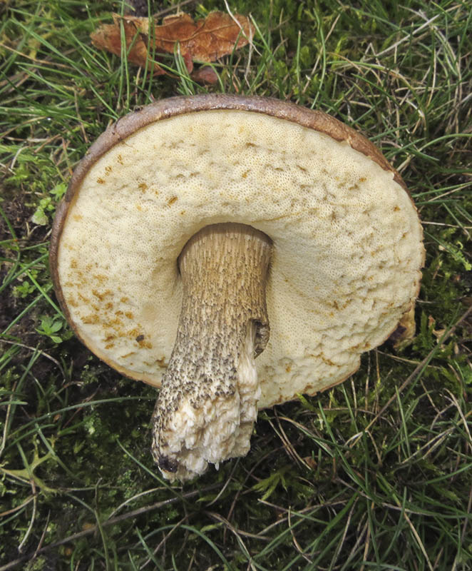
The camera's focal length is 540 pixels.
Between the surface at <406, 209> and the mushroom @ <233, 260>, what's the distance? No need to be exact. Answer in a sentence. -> It's about 6 cm.
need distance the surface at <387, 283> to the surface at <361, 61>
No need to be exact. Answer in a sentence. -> That's roughly 10 cm.
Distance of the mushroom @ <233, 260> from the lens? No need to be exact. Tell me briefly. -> 18 cm.
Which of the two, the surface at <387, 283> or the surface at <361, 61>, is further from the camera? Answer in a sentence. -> The surface at <361, 61> is the farther one.
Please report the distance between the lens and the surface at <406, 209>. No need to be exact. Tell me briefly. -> Roughly 16 cm from the viewpoint.
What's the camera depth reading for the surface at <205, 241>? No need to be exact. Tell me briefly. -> Maybe 18 cm.
